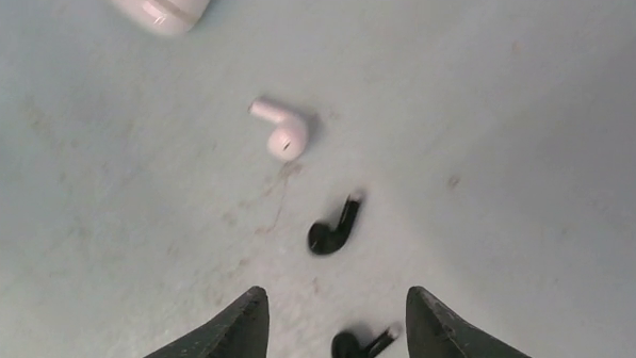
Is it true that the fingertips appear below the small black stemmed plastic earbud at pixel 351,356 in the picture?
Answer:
No.
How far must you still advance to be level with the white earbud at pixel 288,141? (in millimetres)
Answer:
Around 71 millimeters.
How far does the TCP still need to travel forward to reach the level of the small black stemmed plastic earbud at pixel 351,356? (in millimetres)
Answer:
Around 9 millimeters.
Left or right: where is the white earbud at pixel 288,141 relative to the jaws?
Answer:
Left.
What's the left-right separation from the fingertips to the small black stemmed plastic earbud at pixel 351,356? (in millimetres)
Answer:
Right: 7 millimeters.
